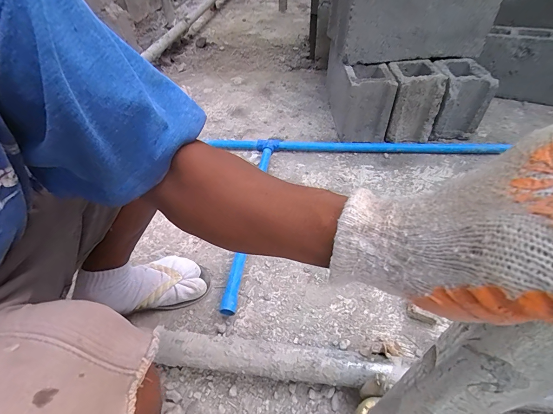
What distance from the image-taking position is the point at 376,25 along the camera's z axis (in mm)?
771

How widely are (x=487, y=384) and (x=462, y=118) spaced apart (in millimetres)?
885

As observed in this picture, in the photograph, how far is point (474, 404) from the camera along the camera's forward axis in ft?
0.536

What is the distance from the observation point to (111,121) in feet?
0.671

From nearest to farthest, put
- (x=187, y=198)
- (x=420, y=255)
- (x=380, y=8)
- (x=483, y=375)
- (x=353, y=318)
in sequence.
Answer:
1. (x=420, y=255)
2. (x=483, y=375)
3. (x=187, y=198)
4. (x=353, y=318)
5. (x=380, y=8)

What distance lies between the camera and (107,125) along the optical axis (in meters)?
0.204

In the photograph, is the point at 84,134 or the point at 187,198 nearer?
the point at 84,134

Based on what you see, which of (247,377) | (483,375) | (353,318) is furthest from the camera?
(353,318)

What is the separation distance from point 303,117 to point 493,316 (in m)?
1.013

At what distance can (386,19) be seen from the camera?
76.2 cm

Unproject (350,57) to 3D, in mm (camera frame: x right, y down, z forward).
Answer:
(209, -424, 827)

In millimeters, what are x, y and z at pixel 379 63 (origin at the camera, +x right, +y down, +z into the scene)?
(302, -420, 850)

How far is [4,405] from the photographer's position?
12.6 cm

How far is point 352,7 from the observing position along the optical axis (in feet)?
2.424

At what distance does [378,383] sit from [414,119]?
0.724 m

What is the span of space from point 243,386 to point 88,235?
0.326 m

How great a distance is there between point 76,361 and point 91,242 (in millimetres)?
302

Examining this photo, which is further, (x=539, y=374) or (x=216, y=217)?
(x=216, y=217)

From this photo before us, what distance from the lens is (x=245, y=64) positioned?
1.426 meters

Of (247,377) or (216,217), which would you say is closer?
(216,217)

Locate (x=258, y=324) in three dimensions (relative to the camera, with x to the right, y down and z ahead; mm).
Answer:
(-34, 215, 534)

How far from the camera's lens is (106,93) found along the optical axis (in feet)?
0.648

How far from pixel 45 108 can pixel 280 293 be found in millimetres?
480
